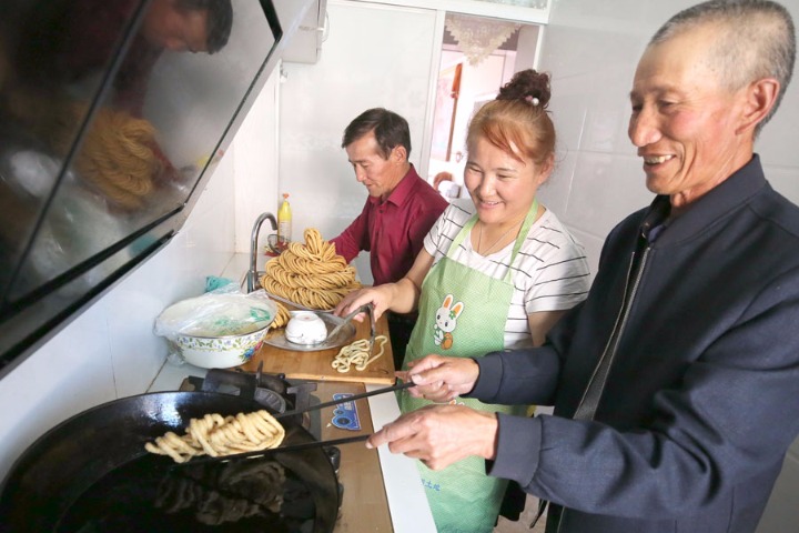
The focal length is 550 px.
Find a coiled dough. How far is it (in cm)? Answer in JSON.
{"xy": [221, 436], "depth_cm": 87.3}
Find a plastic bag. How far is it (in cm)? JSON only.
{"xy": [218, 314], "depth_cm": 132.3}
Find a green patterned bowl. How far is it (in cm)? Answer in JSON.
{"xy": [220, 349], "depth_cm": 117.2}
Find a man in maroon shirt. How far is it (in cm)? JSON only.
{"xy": [387, 205], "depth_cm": 194.2}
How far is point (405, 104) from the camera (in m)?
2.857
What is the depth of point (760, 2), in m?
0.778
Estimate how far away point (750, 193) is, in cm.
84.5
